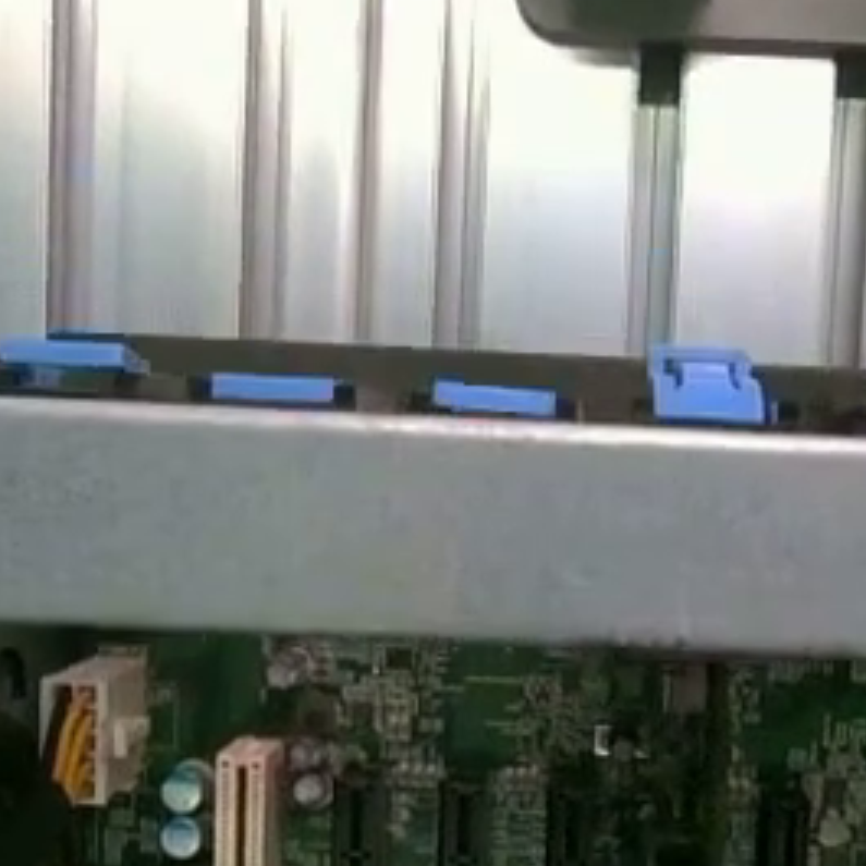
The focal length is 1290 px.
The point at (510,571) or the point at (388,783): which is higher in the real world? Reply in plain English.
The point at (510,571) is higher.

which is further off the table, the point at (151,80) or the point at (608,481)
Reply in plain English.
The point at (608,481) is higher.

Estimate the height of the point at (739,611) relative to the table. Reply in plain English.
Its height is 169 millimeters.

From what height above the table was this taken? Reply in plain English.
It's 265 millimeters up.

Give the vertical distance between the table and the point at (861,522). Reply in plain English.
Its height is 169 millimeters.

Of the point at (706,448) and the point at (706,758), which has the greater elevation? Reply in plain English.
It's the point at (706,448).

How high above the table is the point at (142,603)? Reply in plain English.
It's 168 millimeters up.

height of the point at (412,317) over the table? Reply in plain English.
It's 0 millimeters up.

